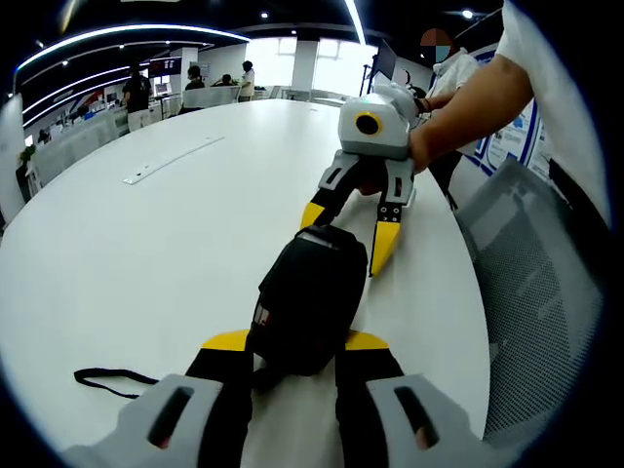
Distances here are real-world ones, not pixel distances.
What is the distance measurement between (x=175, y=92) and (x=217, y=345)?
435.0cm

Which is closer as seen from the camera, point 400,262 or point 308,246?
point 308,246

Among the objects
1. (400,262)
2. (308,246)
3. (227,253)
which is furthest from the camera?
(400,262)

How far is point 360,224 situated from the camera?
0.254m

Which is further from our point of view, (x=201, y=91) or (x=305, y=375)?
(x=201, y=91)

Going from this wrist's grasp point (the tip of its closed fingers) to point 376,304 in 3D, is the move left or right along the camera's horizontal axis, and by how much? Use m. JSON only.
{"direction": "right", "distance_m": 0.062}

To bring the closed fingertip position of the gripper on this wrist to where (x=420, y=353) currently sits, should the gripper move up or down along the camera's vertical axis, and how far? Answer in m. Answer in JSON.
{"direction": "down", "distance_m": 0.040}

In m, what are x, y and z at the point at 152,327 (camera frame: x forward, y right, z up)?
(0.120, -0.122, -0.071)

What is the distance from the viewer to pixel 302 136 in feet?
1.798

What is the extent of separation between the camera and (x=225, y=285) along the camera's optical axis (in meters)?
0.165

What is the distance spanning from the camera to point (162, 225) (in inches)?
8.07

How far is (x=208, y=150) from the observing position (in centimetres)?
39.4

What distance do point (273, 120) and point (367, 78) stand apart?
2.586 metres

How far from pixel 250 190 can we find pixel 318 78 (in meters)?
5.484

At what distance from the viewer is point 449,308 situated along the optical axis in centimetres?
17.0

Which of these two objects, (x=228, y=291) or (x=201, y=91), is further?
(x=201, y=91)

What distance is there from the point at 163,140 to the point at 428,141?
2.137ft

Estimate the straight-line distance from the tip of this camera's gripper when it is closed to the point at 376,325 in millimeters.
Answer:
70

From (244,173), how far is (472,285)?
1.259ft

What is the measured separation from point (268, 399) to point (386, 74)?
8.019 feet

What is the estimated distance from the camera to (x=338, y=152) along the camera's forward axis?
0.231m

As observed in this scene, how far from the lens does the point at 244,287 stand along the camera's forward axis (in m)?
0.166

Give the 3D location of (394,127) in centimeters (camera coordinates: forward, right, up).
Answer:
(16.5, 8.8, 10.8)

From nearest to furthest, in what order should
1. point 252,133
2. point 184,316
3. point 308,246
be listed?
point 308,246 < point 184,316 < point 252,133

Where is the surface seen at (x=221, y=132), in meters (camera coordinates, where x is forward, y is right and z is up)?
(0.517, -0.245, 0.315)

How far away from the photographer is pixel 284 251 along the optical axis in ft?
0.294

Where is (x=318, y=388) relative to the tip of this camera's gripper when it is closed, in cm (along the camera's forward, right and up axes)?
(-0.3, 0.6, -4.4)
